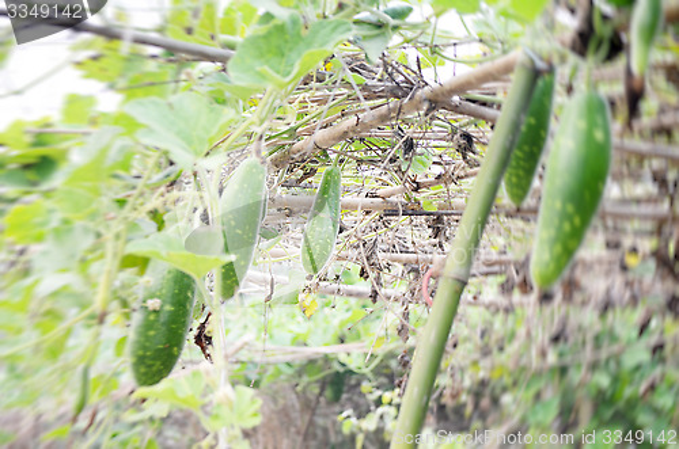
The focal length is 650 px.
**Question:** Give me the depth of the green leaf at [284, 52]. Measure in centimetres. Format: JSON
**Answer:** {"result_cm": 63.5}

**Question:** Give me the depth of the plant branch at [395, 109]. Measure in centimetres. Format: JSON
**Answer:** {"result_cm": 89.7}

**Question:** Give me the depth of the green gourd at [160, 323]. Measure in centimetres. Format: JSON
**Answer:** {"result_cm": 67.2}

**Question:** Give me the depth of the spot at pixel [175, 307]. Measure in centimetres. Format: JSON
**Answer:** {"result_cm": 68.2}

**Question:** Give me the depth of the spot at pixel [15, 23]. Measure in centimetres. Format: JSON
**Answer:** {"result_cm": 57.9}

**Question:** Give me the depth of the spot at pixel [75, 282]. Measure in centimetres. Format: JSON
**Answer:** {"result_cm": 57.7}

